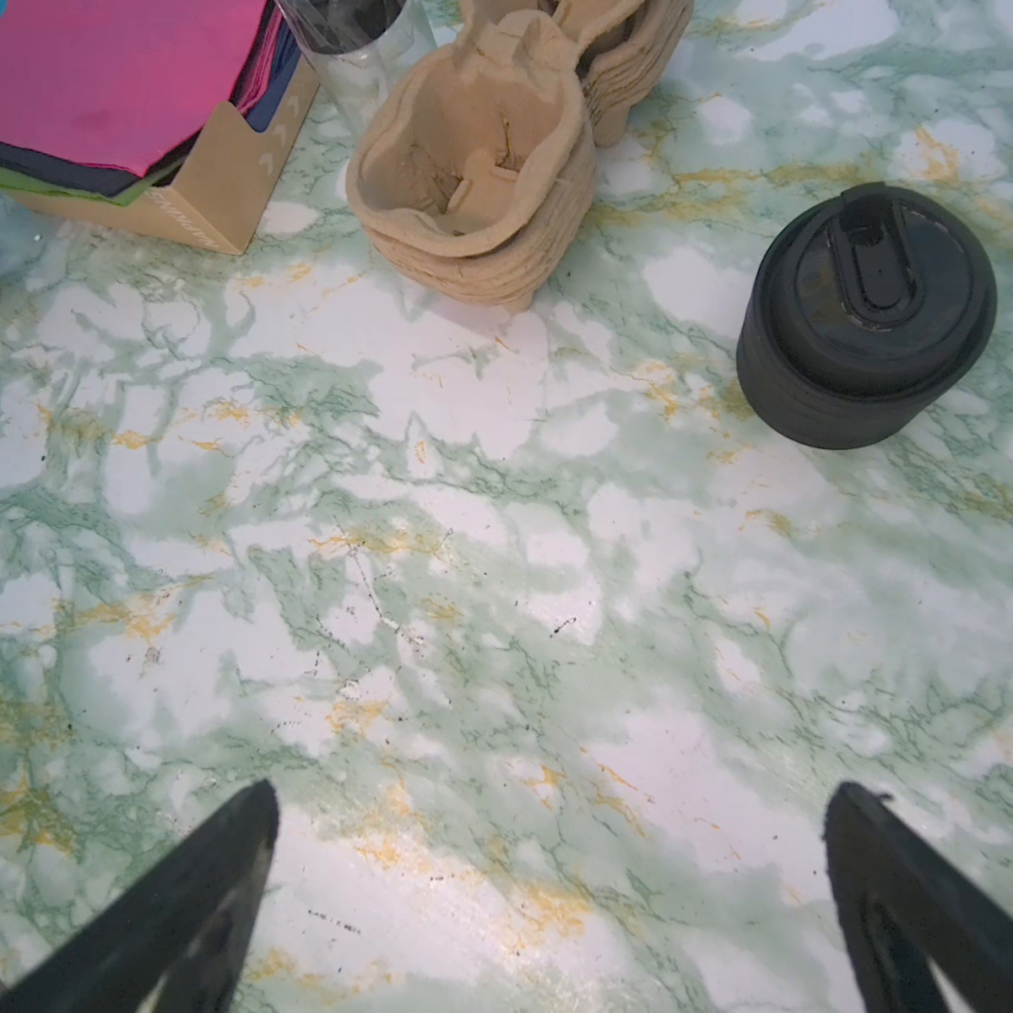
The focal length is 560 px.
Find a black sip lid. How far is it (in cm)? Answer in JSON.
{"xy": [869, 318], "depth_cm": 21.4}
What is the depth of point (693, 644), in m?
0.258
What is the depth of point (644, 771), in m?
0.249
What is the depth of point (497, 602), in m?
0.280
